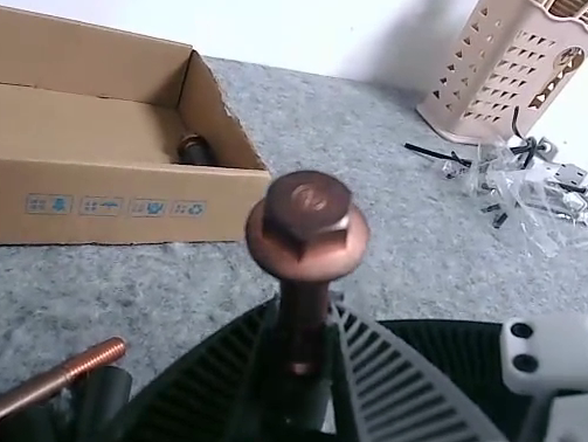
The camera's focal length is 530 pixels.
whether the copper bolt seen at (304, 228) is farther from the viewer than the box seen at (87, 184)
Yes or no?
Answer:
No.
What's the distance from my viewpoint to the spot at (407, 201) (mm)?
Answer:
394
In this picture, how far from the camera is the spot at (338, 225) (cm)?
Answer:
9.4
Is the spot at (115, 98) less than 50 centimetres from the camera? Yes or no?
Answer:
Yes.
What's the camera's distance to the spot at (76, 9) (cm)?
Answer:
43.5
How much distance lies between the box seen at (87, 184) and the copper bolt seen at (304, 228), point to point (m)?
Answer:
0.188
